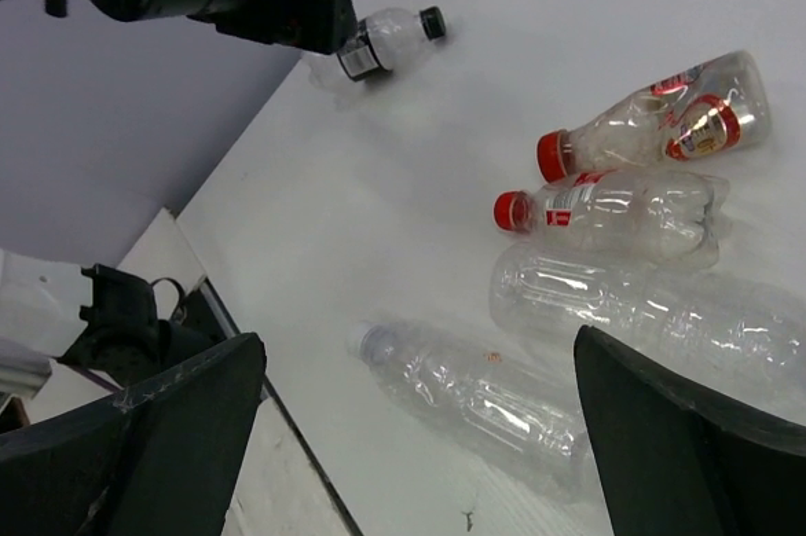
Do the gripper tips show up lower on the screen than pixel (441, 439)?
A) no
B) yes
A)
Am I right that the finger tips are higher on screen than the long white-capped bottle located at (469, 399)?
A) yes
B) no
A)
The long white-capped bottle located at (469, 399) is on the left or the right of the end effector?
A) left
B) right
B)
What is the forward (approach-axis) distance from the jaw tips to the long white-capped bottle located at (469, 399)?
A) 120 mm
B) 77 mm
B)
